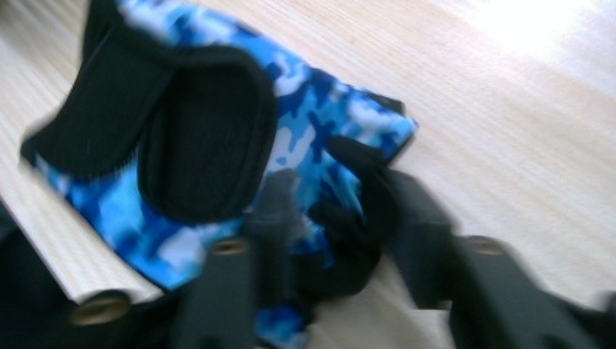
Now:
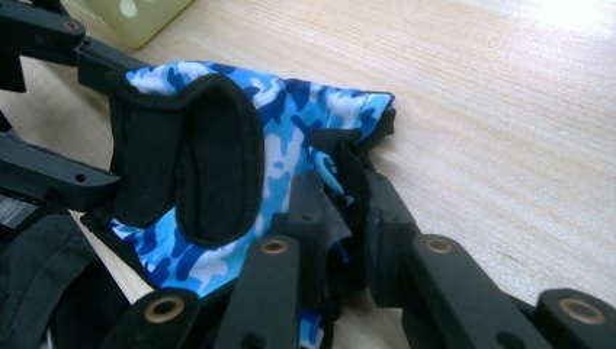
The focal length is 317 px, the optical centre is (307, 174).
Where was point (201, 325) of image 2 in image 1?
on the gripper
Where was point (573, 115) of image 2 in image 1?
[536, 149]
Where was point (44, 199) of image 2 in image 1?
moved
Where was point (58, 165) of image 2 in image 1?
moved
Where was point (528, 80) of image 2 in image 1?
[502, 108]
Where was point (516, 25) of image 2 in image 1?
[499, 49]
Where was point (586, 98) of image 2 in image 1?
[549, 134]
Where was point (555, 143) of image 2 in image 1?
[519, 174]
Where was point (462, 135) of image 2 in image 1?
[438, 155]
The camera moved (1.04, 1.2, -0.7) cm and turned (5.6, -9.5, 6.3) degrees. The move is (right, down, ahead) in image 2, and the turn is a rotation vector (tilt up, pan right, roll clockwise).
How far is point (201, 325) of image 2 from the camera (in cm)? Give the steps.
In image 1: it moves with the camera, so can't triangulate
Depth ≈ 5.5 cm
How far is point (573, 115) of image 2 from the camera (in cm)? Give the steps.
In image 1: (536, 149)
Lens distortion: small
Corrected for the turn = (536, 149) rotated by (-5.6, 9.5, -6.3) degrees = (622, 147)
Disparity in x = 622 - 573 = 49 px
Pixels from centre = 622 - 307 = 315 px
Depth = (focal length * move right - pixels from centre * move ahead) / disparity = (317 * 1.04 - 315 * (-0.7)) / 49 = (329.68 - (-220.5)) / 49 = 550.18 / 49 = 11.2 cm
